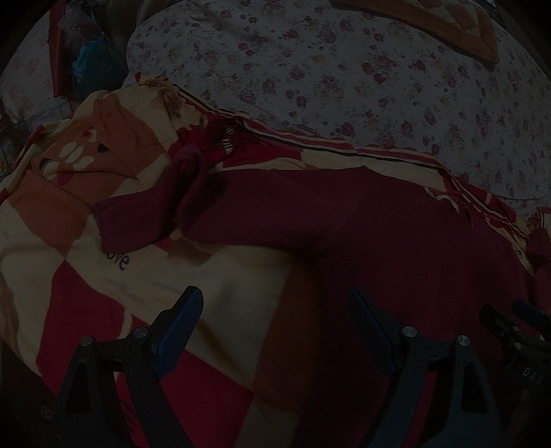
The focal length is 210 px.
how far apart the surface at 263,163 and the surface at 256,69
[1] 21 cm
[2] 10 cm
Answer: [1] 21 cm
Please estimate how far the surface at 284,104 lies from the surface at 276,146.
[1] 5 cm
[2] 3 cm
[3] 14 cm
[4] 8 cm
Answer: [4] 8 cm
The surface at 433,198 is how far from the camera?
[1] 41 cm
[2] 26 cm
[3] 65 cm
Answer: [2] 26 cm
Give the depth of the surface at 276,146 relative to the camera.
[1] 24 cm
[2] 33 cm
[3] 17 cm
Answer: [2] 33 cm
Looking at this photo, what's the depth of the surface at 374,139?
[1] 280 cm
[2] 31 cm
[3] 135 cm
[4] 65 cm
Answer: [2] 31 cm
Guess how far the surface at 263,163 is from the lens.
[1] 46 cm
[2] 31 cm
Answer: [2] 31 cm
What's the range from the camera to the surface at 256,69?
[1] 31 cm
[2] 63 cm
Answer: [1] 31 cm
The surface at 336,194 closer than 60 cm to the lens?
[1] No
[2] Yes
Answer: [2] Yes
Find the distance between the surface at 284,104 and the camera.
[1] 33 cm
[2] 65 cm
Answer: [1] 33 cm
